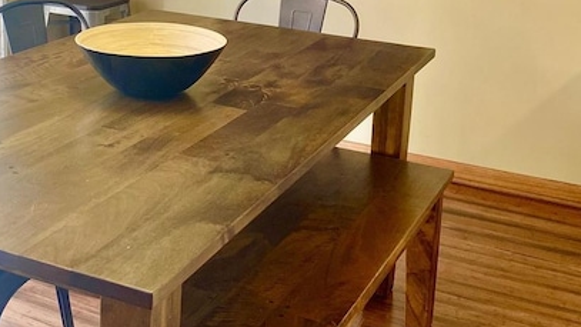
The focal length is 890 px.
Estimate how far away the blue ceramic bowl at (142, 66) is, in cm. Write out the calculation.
Edges: (75, 43), (227, 43)
True span ~ 34.3 cm
Span in the image = 227 - 75 = 152 px
Distance from the camera = focal length * true span / span in the image = 890 * 34.3 / 152 = 200.8 cm
